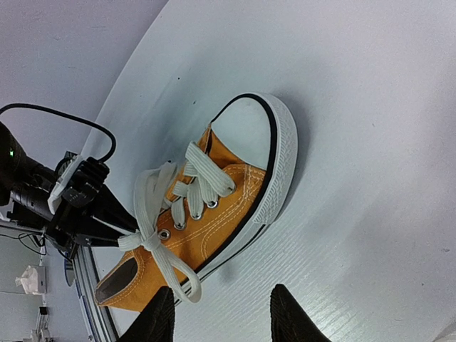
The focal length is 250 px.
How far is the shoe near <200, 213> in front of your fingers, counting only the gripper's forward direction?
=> About 8.1 cm.
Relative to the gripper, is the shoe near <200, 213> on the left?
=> Yes.
